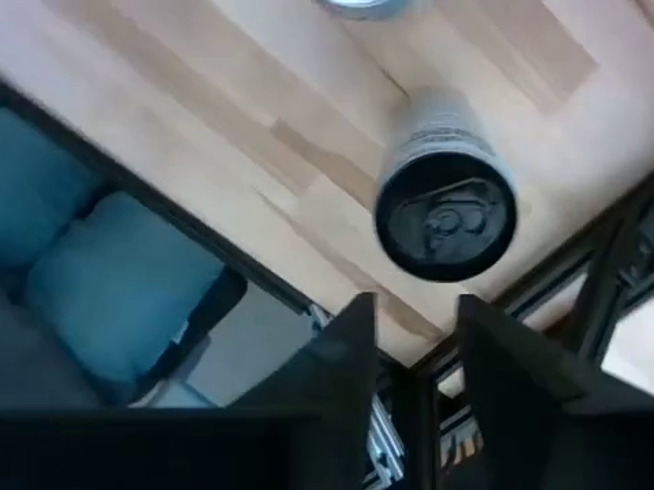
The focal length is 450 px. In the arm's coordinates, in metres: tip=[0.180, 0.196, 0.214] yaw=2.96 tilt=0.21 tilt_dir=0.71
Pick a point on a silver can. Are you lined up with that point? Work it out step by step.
Silver can: pixel (439, 204)
Spot straight below the gripper: (437, 193)
Gap right in the image ~ 0.001 m
Gap up in the image ~ -0.004 m
Image right, in the arm's axes = (cos(yaw), sin(yaw)) = (cos(2.96), sin(2.96)) = (-0.984, 0.181)
Image up, in the arm's axes = (-sin(yaw), cos(yaw)) = (-0.181, -0.984)
Move = gap right * image right + gap up * image up = 0.001 * (-0.984, 0.181) + (-0.004) * (-0.181, -0.984) = (0.000, 0.004) m
New position = tip + move = (0.180, 0.196) + (0.000, 0.004) = (0.180, 0.200) m
Distance to move = sqrt(0.000**2 + 0.004**2) = 0.004 m
Lined up (within 0.02 m)? 0.004 < 0.02, so yes
